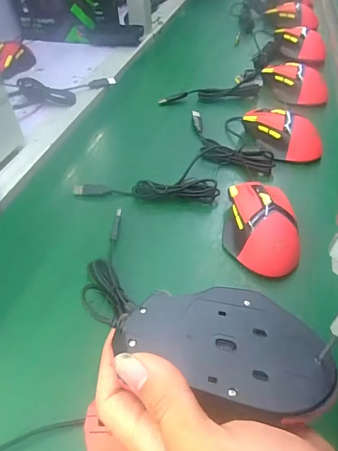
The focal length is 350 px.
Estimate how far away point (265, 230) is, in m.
0.340
